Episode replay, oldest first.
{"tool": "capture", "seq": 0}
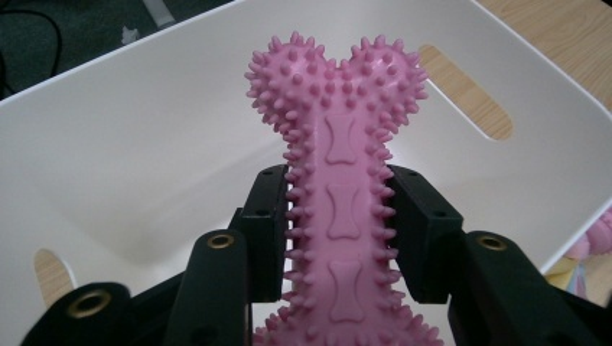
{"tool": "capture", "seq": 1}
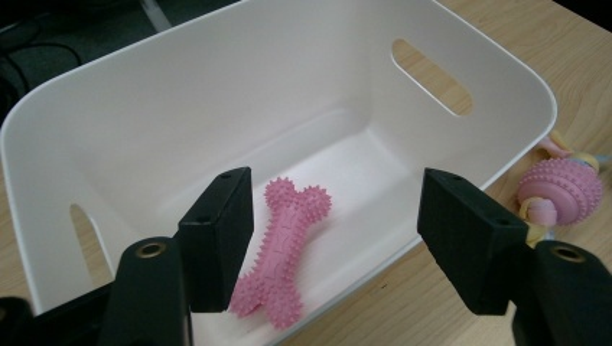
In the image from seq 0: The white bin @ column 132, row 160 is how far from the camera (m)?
0.200

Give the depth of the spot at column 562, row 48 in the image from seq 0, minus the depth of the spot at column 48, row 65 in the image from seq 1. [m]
-0.982

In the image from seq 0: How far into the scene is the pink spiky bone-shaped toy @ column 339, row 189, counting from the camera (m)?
0.086

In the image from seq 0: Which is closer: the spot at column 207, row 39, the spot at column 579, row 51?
spot at column 207, row 39

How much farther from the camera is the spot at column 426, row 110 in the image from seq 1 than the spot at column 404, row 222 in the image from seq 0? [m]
0.170

